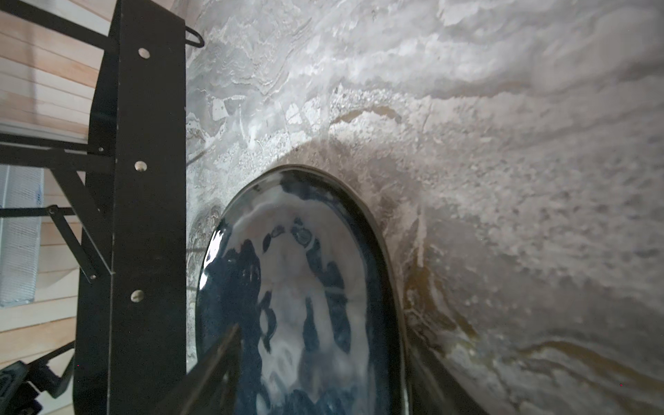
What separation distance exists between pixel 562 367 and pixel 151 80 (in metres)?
0.293

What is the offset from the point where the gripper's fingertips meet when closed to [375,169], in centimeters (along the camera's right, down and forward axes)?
(2.9, -6.5, 1.4)

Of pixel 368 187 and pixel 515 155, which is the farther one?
pixel 368 187

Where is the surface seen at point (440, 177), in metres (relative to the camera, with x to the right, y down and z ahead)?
(0.048, -0.010, 0.089)

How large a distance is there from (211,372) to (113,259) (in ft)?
0.501

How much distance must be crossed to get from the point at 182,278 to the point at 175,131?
124 mm

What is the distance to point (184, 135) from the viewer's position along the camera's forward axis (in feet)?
0.720

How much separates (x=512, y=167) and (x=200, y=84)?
0.922 feet

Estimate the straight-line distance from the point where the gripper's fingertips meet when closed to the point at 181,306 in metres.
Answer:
0.152

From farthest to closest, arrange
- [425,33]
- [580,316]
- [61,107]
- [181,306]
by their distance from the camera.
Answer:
1. [61,107]
2. [181,306]
3. [425,33]
4. [580,316]

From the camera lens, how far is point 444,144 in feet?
0.291

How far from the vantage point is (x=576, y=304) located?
0.212ft

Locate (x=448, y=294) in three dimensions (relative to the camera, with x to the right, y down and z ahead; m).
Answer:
(0.049, 0.031, 0.086)

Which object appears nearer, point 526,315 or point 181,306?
point 526,315

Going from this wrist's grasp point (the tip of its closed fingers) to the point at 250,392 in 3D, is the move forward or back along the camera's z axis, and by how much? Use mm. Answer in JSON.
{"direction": "forward", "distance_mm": 61}

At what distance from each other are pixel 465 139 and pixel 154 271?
22.0 cm

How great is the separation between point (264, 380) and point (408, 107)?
0.149 m

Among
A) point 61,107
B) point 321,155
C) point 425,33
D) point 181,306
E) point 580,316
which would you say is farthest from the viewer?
point 61,107

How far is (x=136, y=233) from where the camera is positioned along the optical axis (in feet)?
0.592

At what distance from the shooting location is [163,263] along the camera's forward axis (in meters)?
0.189

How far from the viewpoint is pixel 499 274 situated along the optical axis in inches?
2.99

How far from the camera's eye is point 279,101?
15.9 centimetres

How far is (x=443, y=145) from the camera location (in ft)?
0.292

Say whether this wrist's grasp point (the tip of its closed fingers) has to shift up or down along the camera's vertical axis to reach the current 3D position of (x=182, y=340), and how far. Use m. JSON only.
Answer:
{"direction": "down", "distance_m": 0.055}

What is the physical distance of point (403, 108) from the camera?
0.100 meters

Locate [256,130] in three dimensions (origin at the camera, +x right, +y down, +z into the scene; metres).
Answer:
(-0.045, -0.052, 0.175)

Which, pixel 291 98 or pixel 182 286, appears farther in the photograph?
pixel 182 286
